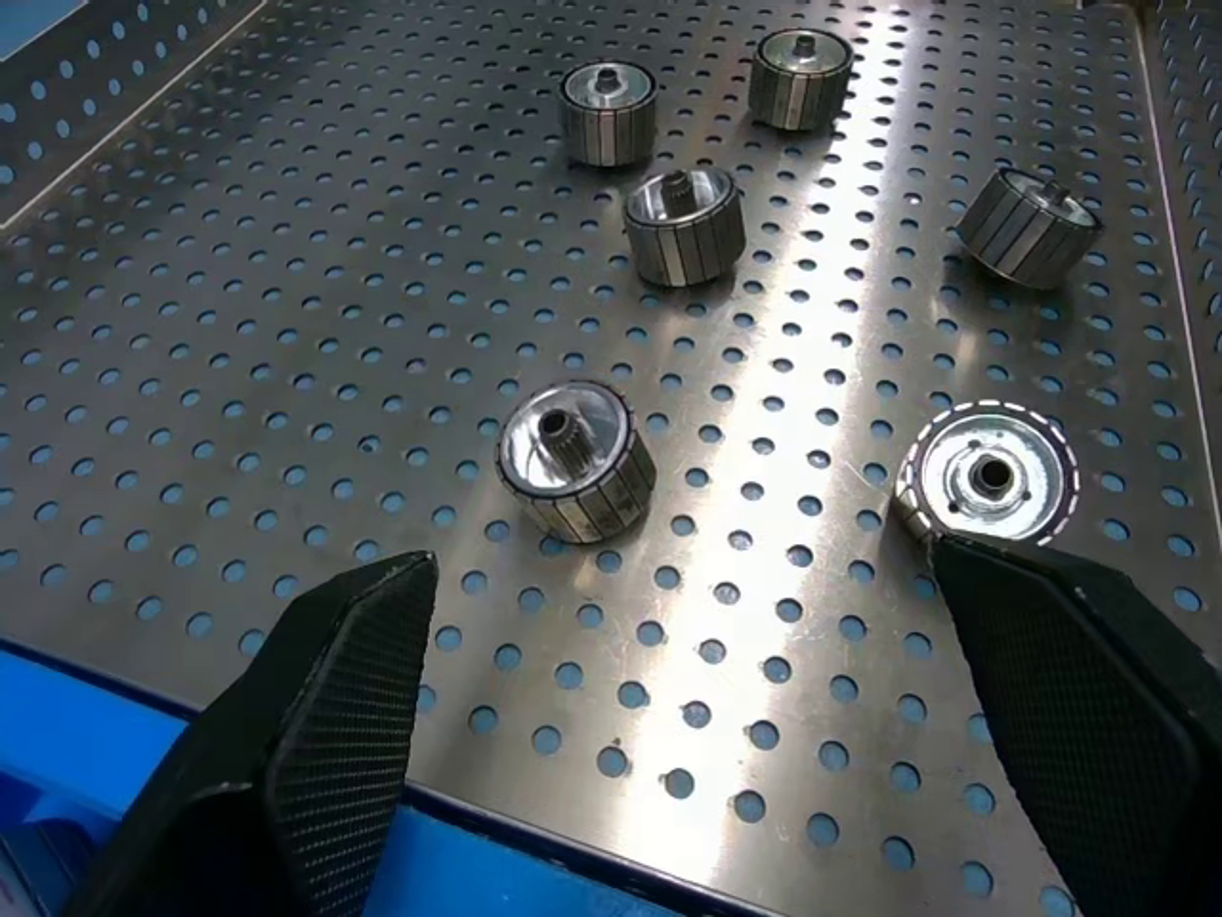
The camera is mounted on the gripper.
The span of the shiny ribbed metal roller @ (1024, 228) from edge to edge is 1.4 inches.
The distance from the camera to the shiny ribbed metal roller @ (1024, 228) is 8.7 inches.
